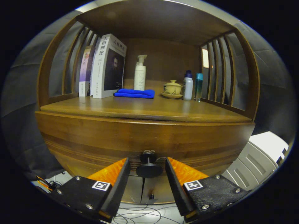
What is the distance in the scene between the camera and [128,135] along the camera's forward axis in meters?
0.139

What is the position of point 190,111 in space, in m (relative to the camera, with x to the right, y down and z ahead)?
(0.079, -0.002, 0.187)

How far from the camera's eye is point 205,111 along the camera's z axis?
0.673 feet

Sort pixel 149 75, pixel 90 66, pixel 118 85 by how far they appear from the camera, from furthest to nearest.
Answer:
pixel 149 75 → pixel 118 85 → pixel 90 66

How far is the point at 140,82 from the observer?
0.368 meters

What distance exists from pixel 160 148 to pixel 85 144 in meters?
0.126

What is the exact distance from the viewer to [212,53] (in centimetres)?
31.2

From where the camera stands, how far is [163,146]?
14.6 centimetres

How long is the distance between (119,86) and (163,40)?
1.201ft

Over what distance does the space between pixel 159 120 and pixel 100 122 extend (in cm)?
8.5

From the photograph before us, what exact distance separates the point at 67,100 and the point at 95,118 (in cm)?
20.8

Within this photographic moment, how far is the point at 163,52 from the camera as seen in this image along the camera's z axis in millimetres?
425

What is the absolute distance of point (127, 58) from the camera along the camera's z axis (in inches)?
16.87

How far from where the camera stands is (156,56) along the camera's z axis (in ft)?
1.413

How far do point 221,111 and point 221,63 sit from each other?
239mm

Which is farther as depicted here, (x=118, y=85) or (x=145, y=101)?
(x=118, y=85)

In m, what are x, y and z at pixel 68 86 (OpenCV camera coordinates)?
(-0.261, -0.101, 0.242)

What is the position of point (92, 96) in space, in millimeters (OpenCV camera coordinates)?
(-201, -64, 315)

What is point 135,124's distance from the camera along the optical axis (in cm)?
13.7

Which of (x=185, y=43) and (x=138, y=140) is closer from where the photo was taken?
(x=138, y=140)

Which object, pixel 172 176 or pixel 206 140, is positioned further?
pixel 206 140

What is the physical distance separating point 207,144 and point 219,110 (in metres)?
0.139

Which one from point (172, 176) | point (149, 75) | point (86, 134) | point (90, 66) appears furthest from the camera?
point (149, 75)
